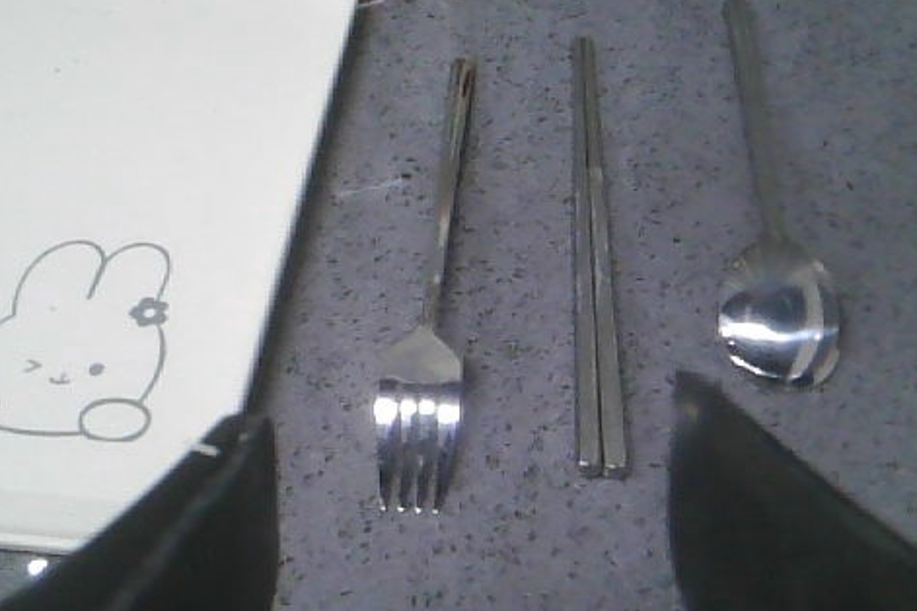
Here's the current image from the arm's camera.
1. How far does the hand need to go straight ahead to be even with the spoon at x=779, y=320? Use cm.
To be level with the spoon at x=779, y=320, the gripper must still advance 17.0 cm.
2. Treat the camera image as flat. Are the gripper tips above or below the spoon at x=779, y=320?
The gripper tips appear below the spoon at x=779, y=320 in the camera image.
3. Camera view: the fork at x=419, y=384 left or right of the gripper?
With the gripper as reference, the fork at x=419, y=384 sits to the left.
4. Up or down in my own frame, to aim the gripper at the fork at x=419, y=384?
To aim directly at the fork at x=419, y=384, the end effector must shift, in its own frame, down.
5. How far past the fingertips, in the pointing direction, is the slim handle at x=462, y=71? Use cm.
Along the tool axis, the slim handle at x=462, y=71 sits beyond the tool tip by 27.3 cm.
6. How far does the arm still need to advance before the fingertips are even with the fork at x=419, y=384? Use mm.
Along the gripper's pointing direction, the fork at x=419, y=384 lies ahead of the fingertips by 151 mm.
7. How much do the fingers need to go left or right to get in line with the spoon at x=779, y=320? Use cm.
The lateral move that lines the hand up with the spoon at x=779, y=320 is 9.5 cm to the right.
